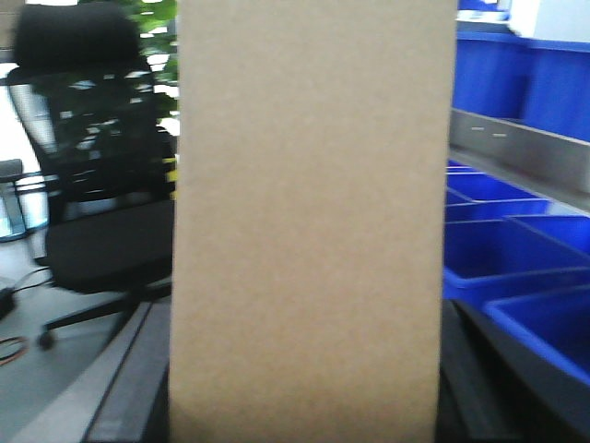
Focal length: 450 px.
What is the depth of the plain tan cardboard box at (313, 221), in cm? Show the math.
Physical span ≈ 4.7 cm
Edges: (176, 218), (442, 224)
Apparent span = sqrt((442 - 176)^2 + (224 - 218)^2) = 266 px
Depth = focal length * physical span / apparent span = 450 * 4.7 / 266 = 8.0 cm
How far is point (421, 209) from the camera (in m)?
0.082
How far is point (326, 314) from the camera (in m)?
0.084
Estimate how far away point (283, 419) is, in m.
0.081
